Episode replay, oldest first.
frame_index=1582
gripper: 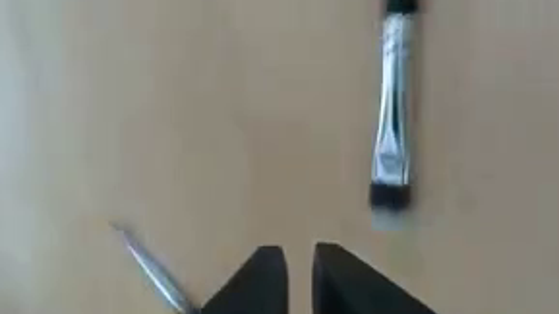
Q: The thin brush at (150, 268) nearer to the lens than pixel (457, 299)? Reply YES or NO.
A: NO
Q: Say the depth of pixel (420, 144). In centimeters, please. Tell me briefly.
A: Close to 15.3 cm.
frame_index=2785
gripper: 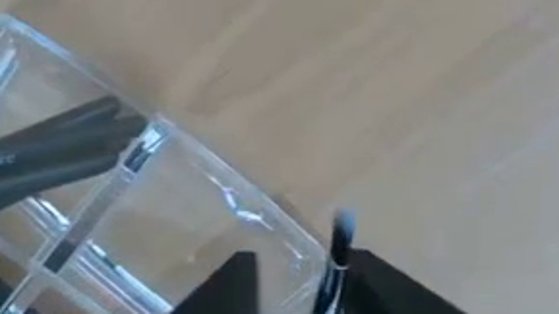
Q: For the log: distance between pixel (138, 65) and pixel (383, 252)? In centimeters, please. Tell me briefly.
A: Approximately 9.1 cm.
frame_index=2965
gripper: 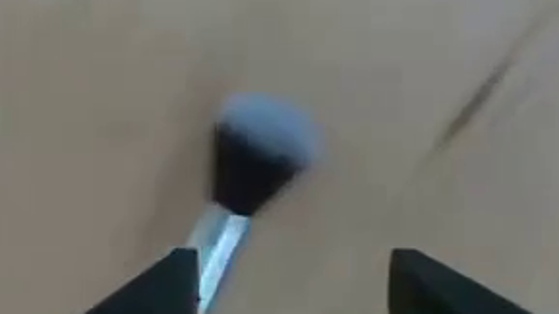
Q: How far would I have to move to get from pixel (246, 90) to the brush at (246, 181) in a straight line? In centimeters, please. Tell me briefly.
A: Just about 2.2 cm.
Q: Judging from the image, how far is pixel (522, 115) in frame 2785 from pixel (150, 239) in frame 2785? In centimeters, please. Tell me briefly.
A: Around 11.5 cm, point to point.
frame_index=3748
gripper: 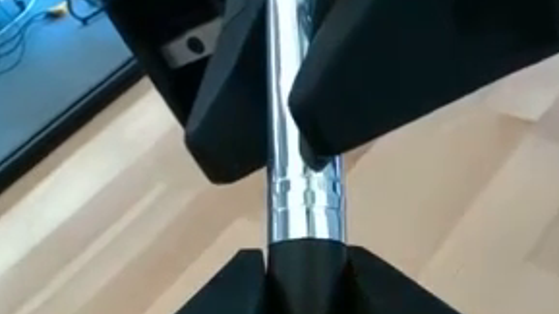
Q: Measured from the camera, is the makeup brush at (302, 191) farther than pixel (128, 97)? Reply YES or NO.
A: NO
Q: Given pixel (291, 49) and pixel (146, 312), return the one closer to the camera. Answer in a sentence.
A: Pixel (291, 49) is nearer.
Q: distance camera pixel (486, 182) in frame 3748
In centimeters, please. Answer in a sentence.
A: Its depth is about 43.8 cm.
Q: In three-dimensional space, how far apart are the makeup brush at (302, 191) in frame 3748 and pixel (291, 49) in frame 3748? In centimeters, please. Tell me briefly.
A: roughly 2.7 cm
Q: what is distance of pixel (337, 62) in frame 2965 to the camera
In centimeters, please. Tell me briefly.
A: 14.7 cm, roughly.
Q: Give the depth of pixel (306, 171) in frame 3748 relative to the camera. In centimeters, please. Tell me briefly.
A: Depth: 10.3 cm.
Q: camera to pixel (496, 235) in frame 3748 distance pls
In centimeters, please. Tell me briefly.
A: Estimated at 40.4 cm.
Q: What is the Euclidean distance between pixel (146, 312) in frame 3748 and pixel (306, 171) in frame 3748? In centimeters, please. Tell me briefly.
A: 35.0 cm
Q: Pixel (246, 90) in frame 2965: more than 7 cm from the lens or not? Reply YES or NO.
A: YES
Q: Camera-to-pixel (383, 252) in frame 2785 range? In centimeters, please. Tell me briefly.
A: 19.0 cm, roughly.
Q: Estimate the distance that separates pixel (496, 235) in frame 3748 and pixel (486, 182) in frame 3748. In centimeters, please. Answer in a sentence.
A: It's about 4.6 cm.
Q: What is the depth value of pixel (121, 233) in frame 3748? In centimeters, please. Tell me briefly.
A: Looks like 49.1 cm.
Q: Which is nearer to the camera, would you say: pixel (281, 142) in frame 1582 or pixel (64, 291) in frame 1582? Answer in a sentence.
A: Pixel (281, 142) in frame 1582 is nearer the lens.
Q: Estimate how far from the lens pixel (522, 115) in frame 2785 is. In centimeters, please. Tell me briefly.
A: About 16.7 cm.
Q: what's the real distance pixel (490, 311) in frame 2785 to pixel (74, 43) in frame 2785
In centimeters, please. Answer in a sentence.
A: It comes to 14.6 cm.
